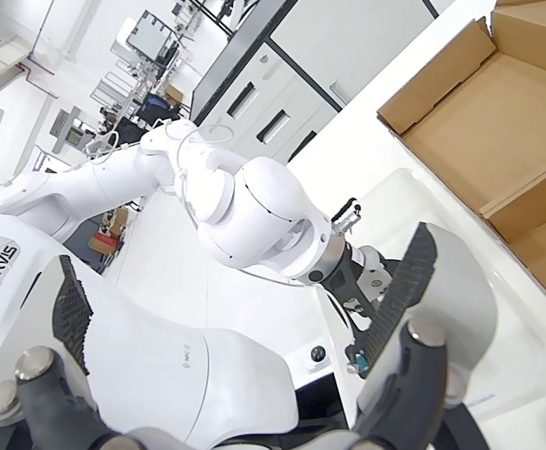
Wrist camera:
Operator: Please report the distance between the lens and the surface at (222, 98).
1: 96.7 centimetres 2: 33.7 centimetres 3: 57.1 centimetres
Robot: 1
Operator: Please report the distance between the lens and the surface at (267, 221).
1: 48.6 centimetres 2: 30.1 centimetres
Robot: 2
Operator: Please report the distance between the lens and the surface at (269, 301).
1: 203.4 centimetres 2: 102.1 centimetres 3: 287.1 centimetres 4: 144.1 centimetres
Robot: 1
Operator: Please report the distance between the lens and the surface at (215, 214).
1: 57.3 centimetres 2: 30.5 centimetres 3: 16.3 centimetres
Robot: 2
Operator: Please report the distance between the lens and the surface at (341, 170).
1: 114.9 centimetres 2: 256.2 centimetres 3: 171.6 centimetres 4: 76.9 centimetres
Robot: 4
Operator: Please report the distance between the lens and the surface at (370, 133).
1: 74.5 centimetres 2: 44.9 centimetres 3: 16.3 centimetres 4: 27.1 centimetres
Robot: 1
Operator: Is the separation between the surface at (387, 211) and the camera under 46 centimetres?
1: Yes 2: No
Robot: 2
